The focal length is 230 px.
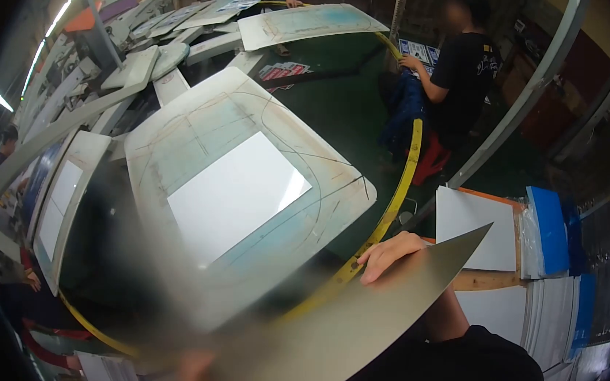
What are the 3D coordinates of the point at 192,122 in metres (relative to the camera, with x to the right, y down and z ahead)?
(-0.413, -0.242, 0.716)

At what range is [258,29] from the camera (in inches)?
41.96

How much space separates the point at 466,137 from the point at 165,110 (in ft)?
6.140

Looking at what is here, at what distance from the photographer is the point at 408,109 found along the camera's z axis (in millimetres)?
966

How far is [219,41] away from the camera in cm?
105.1

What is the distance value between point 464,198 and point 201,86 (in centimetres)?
111.0

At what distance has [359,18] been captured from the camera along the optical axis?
42.40 inches

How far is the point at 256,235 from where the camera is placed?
522mm

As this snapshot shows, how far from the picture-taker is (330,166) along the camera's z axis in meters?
0.595

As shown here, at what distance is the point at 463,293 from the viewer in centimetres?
46.6

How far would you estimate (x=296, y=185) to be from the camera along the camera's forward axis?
0.576 metres

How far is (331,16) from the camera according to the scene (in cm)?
108.6

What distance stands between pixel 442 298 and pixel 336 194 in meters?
0.357

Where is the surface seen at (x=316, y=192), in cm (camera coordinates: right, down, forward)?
(2.8, 0.4, 55.8)

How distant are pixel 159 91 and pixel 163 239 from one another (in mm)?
832

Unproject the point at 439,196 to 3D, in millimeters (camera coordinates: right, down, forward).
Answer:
(435, 20, 634)

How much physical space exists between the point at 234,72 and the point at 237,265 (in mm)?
780
